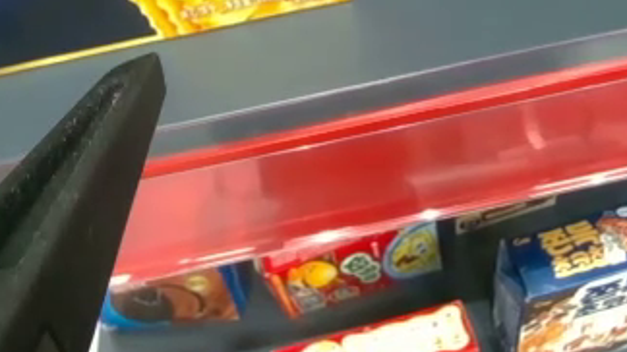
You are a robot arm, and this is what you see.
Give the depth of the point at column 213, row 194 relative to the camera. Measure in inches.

About 8.3 in.

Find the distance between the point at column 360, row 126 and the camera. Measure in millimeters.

About 200 mm.

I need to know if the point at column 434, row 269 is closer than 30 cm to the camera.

No.

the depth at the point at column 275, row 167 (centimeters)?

About 20.7 cm.

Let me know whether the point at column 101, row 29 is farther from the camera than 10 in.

No.

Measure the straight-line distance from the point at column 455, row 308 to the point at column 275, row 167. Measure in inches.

About 11.8 in.

